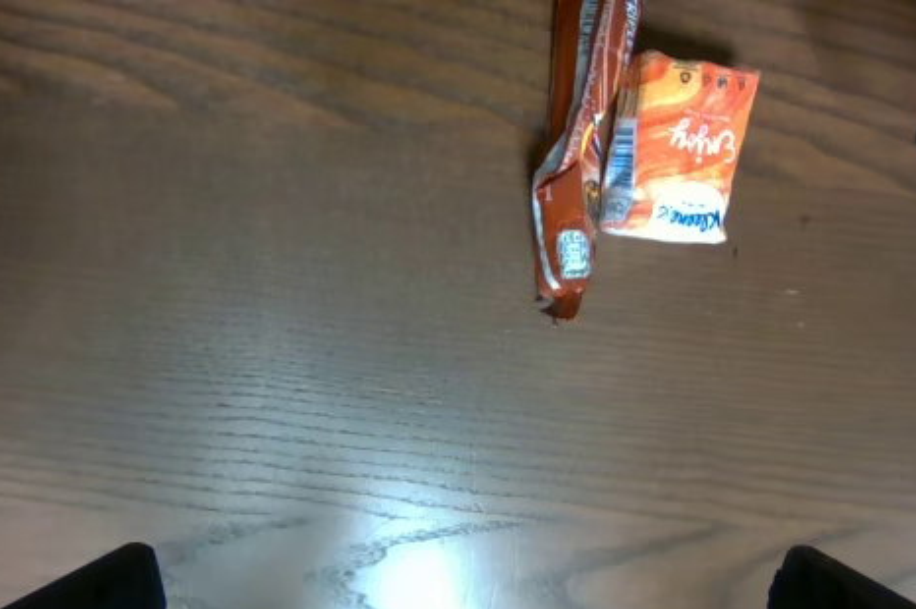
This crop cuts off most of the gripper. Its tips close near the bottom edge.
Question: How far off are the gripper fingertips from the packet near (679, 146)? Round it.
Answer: approximately 22 centimetres

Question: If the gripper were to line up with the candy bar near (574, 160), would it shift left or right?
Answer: right

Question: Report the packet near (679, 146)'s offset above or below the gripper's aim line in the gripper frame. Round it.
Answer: up: 3 centimetres

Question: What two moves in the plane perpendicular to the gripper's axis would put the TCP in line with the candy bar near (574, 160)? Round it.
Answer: right: 4 centimetres; up: 3 centimetres

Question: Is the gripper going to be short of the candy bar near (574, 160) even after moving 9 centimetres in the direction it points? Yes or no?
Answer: yes

